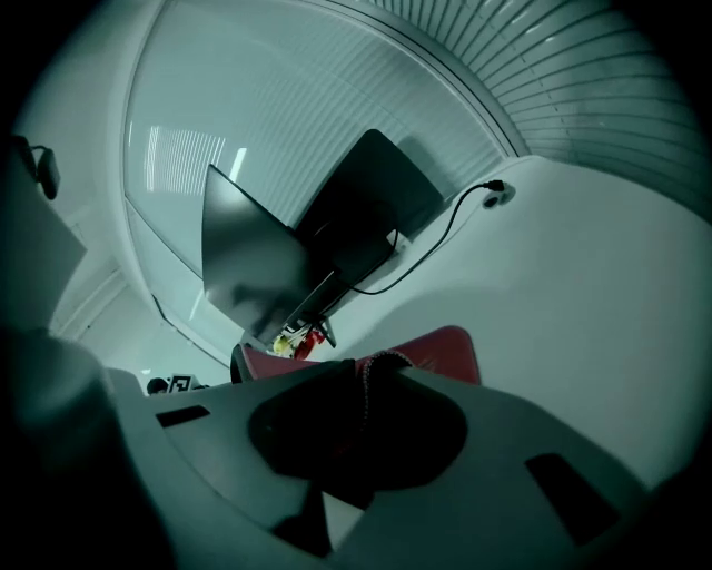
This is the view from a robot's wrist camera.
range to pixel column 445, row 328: 18.5 cm
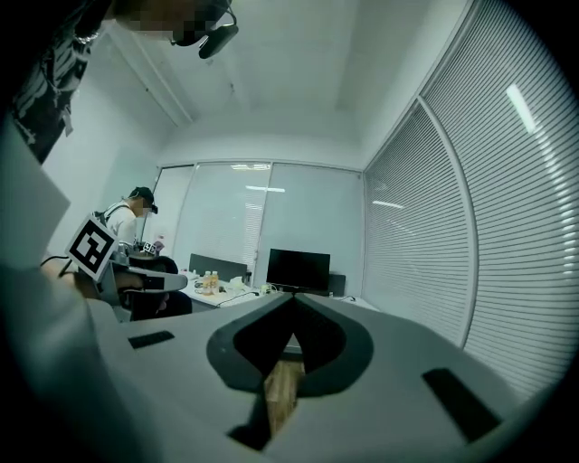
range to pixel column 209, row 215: 166.3 cm
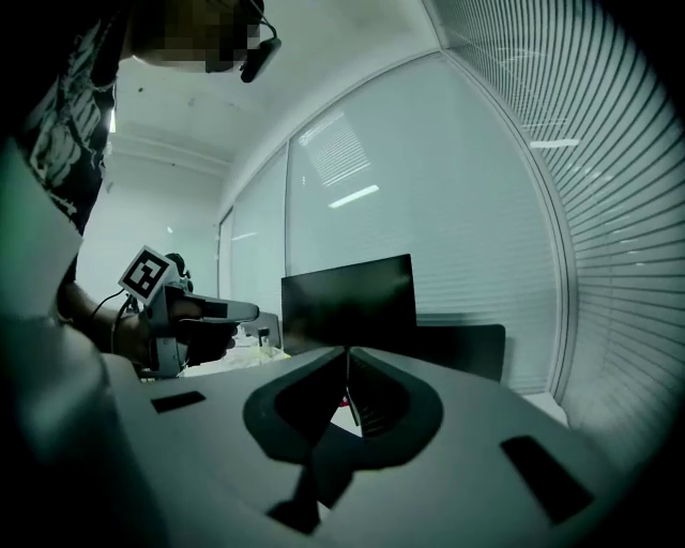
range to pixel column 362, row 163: 68.1 cm
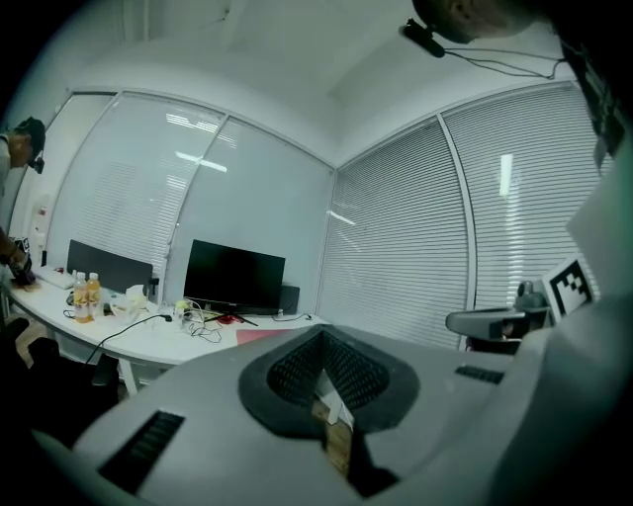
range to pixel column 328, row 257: 141.5 cm
